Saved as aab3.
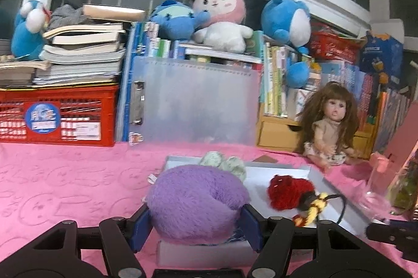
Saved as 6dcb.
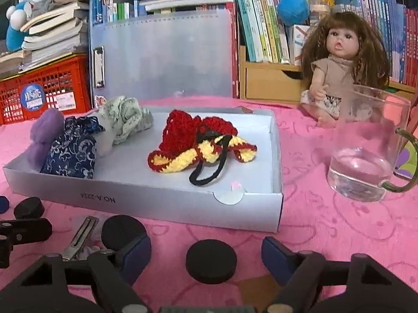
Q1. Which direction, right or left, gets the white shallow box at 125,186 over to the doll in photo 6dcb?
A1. right

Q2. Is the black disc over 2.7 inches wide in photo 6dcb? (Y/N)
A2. N

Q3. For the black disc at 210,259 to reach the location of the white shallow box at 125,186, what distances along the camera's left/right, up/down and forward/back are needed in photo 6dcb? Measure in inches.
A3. left 2.5, up 1.8 and forward 1.1

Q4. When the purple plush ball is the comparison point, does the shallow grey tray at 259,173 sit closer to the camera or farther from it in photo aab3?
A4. farther

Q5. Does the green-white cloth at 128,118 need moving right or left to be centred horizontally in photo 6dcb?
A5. right

